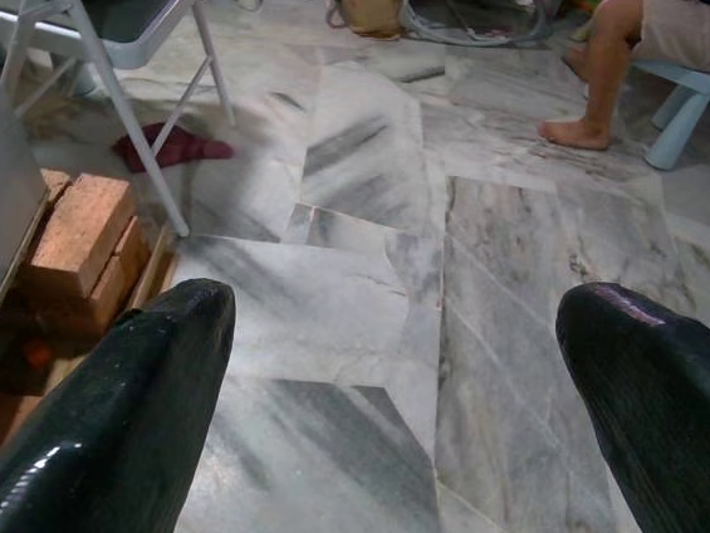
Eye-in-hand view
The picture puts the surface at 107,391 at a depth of 6.1 cm.
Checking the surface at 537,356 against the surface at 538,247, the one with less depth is the surface at 537,356.
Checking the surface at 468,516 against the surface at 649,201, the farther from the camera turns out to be the surface at 649,201.
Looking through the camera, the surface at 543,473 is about 85.2 cm away.
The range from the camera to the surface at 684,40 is 127.5 cm.
